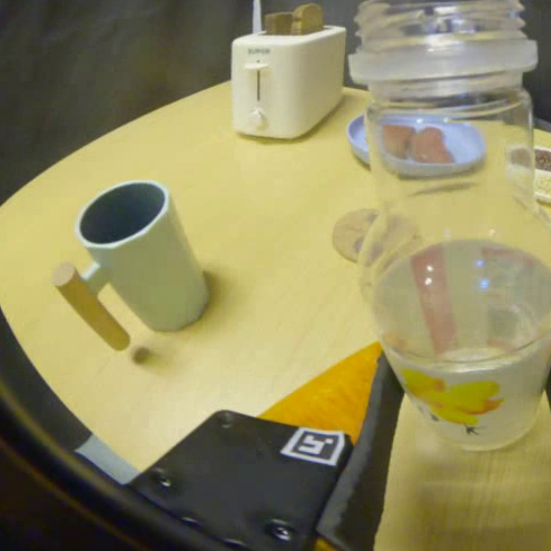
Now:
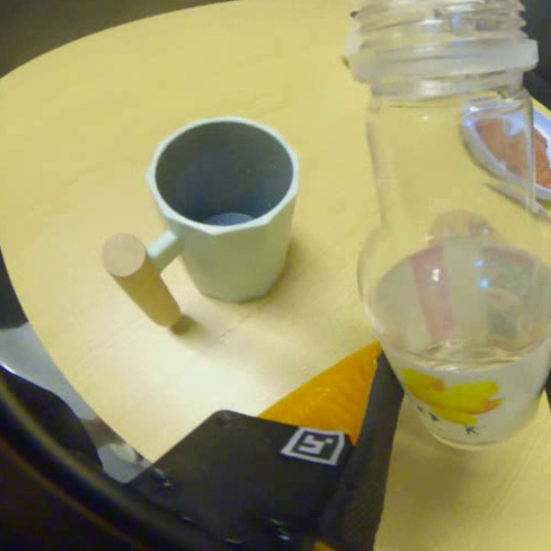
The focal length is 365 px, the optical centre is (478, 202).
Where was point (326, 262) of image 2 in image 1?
[252, 281]
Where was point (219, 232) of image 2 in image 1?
[130, 247]
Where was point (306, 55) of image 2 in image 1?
[209, 136]
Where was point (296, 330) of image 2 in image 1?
[237, 341]
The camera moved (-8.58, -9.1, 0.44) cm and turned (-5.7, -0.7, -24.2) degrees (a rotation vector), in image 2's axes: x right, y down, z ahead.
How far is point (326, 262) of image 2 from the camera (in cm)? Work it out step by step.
In image 1: (252, 281)
Lens distortion: too large to triangulate
Depth ≈ 27.8 cm
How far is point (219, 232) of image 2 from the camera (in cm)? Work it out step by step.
In image 1: (130, 247)
Lens distortion: too large to triangulate
Depth ≈ 14.5 cm
